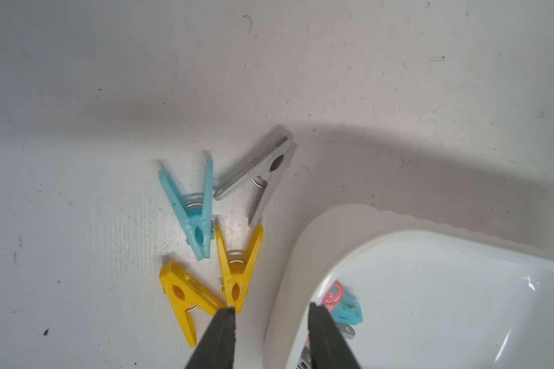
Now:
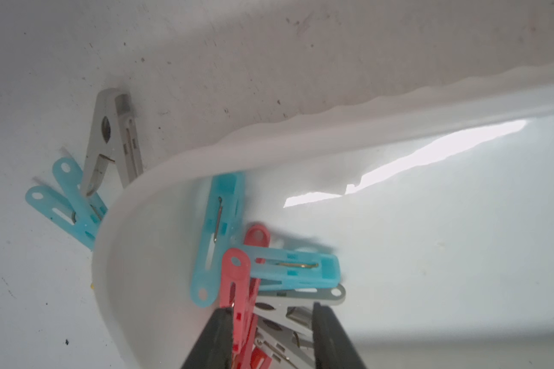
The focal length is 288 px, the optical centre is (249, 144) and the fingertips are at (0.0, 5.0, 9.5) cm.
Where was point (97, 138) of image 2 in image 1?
[264, 165]
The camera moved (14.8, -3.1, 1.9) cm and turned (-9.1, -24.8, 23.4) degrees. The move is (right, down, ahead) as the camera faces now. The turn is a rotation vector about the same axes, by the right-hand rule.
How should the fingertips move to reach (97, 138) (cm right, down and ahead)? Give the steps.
In image 1: (264, 165)
Lens distortion: small
Corrected for the turn = (264, 165) rotated by (9.1, 24.8, -23.4) degrees = (396, 83)
Shift in x = 396 - 97 = 299 px
Pixels from centre = 396 - 249 = 147 px
Depth = (focal length · move right - pixels from centre · move ahead) / shift = (288 · 14.8 - 147 · 1.9) / 299 = (4262.4 - 279.3) / 299 = 3983.1 / 299 = 13.3 cm
Right of the camera = (x - centre x) · depth / focal length = (97 - 249) · 13.3 / 288 = -7.0 cm
Down from the camera = (y - centre y) · depth / focal length = (138 - 144) · 13.3 / 288 = -0.3 cm
Offset = (right, down, depth) - fingertips = (-7.0, -0.3, 13.3) - (0.0, 5.0, 9.5) = (-7.0, -5.3, 3.8) cm
Would closing now pinch that exact spot? no
